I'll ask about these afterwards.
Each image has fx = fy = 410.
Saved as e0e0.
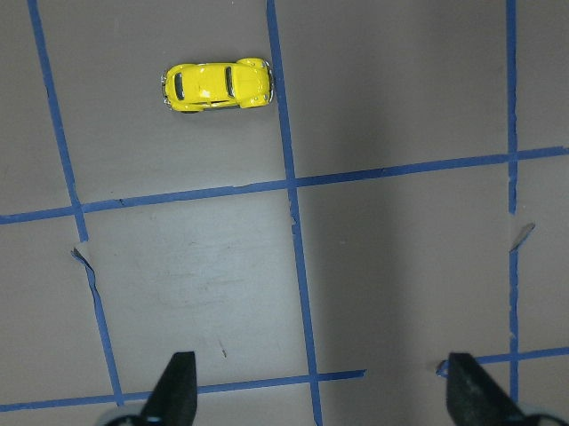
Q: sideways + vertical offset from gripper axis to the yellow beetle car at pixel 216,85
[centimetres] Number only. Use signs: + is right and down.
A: [-8.2, -15.8]
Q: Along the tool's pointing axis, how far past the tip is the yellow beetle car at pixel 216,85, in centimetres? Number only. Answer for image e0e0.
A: 26.5
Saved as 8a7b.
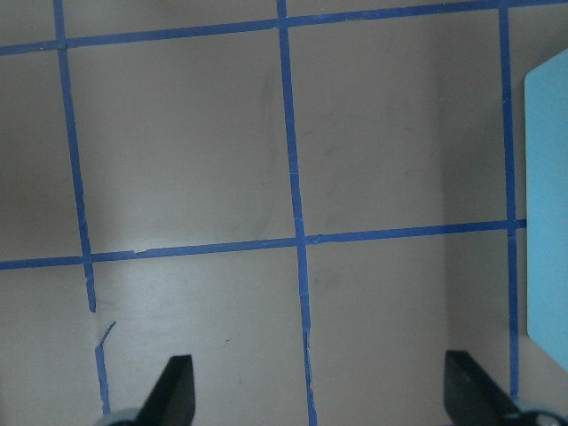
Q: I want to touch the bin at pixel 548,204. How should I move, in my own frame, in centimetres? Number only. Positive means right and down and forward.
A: [25.4, -4.3, 25.9]
